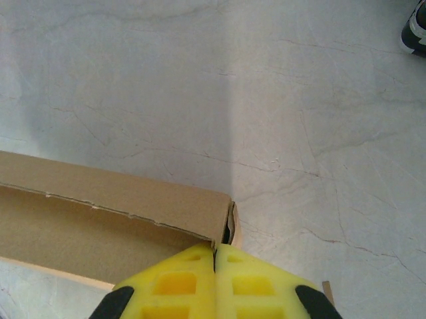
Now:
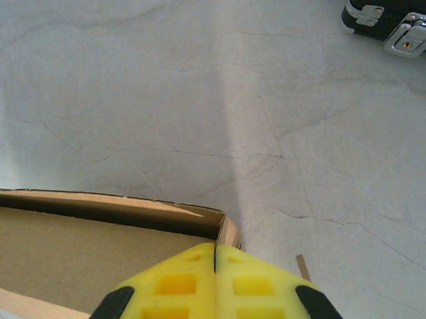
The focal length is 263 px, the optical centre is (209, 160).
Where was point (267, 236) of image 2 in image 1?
[293, 256]
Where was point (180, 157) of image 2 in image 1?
[210, 162]
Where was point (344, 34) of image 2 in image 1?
[401, 54]
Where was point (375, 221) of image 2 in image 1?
[413, 257]
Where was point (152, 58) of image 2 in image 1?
[192, 58]
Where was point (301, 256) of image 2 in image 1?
[327, 282]
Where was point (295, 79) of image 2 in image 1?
[341, 95]
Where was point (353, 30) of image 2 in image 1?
[412, 50]
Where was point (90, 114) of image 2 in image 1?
[122, 108]
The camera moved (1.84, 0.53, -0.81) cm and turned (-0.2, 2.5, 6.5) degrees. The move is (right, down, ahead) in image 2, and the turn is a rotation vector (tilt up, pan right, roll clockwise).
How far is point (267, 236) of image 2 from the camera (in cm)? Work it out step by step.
Same point in image 1: (293, 256)
Lens distortion: small
With the camera's turn undone = (293, 256) rotated by (0.2, -2.5, -6.5) degrees = (291, 244)
Parallax in x = 291 - 267 = 24 px
Pixels from centre = 291 - 209 = 82 px
Depth = (focal length * move right - pixels from centre * move ahead) / parallax = (263 * 1.84 - 82 * (-0.81)) / 24 = (483.92 - (-66.42)) / 24 = 550.34 / 24 = 22.9 cm
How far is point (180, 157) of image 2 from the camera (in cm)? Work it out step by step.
Same point in image 1: (210, 162)
Lens distortion: small
With the camera's turn undone = (210, 162) rotated by (0.2, -2.5, -6.5) degrees = (199, 162)
Parallax in x = 199 - 180 = 19 px
Pixels from centre = 199 - 209 = -10 px
Depth = (focal length * move right - pixels from centre * move ahead) / parallax = (263 * 1.84 - (-10) * (-0.81)) / 19 = (483.92 - 8.1) / 19 = 475.82 / 19 = 25.0 cm
